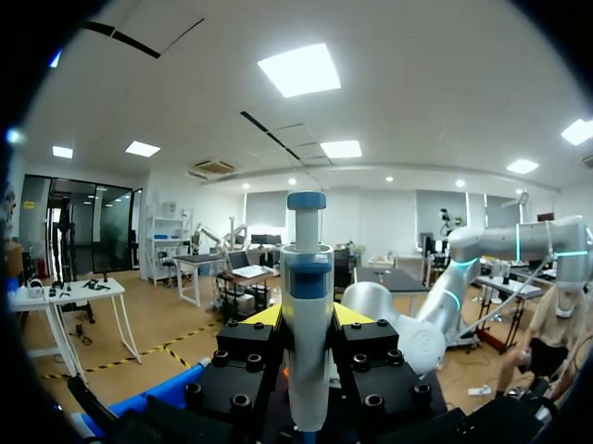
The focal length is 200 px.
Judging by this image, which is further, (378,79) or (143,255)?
(143,255)

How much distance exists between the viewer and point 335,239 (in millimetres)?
5337

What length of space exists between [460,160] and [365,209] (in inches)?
114.90

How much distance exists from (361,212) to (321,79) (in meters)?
4.131

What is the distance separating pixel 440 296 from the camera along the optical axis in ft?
1.208

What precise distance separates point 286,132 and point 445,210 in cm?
230.8

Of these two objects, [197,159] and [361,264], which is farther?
[361,264]

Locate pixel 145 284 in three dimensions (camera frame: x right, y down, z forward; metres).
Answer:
(-3.480, 1.164, 3.124)

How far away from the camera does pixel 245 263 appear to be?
2.386 m

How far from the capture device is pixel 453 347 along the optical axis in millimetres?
1453

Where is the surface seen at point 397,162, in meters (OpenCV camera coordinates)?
(1.758, -1.315, 3.304)

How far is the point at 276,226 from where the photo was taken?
19.514ft

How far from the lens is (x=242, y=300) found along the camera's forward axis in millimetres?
2490

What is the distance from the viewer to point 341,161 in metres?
3.606

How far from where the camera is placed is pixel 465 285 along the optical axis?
1.265ft

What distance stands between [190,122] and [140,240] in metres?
3.347

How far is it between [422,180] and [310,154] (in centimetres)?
271.0

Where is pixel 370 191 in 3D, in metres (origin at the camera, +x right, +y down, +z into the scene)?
(1.756, -1.070, 5.103)

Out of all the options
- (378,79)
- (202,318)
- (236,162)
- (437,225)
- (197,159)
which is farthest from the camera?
(437,225)

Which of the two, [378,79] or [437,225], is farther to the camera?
[437,225]

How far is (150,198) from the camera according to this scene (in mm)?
3550

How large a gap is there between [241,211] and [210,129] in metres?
4.330

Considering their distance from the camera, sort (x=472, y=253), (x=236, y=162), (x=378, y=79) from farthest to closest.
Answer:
(x=236, y=162)
(x=378, y=79)
(x=472, y=253)
